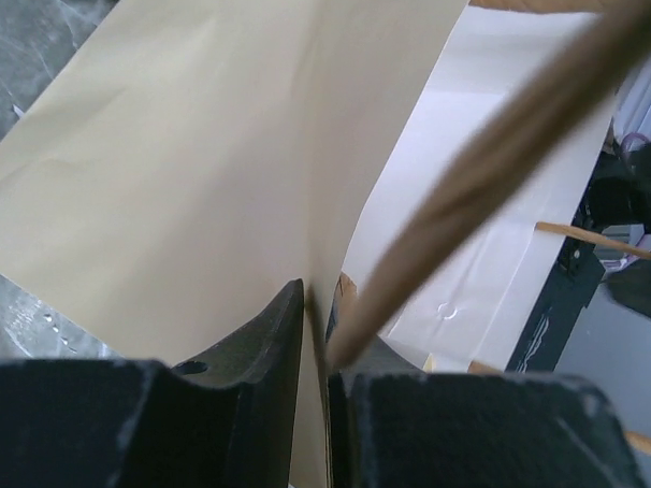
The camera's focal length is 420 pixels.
distance camera to the surface at column 145, row 273: 13.0 inches
distance camera to the surface at column 182, row 259: 13.5 inches
distance camera to the surface at column 258, row 321: 4.1 inches
distance camera to the surface at column 334, row 298: 4.9 inches
distance camera to the surface at column 240, row 91: 14.1 inches
distance camera to the surface at column 87, row 201: 12.3 inches
depth to the surface at column 120, row 187: 12.7 inches
